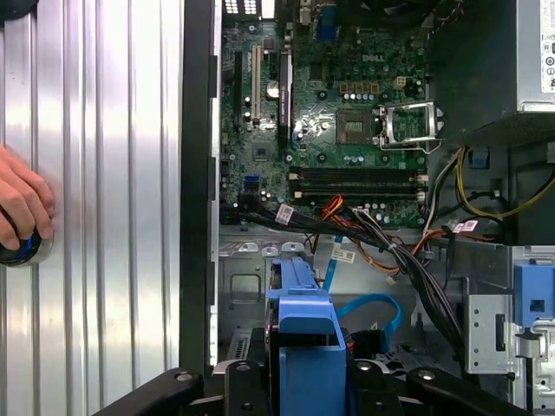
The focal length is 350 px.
Input: Assess if the point at column 48, row 365 is at a larger distance from the camera than the point at column 540, row 116. Yes or no?
Output: Yes.
Input: How far off is the point at column 322, row 399 from whoever took this picture?
Output: 11.1 cm.
Input: Is it the point at column 16, row 165 or the point at column 487, row 368 that's closer to the camera?
Output: The point at column 487, row 368.
Input: How far off is the point at column 16, row 165 from the point at column 540, row 116?
Output: 51.8 cm.
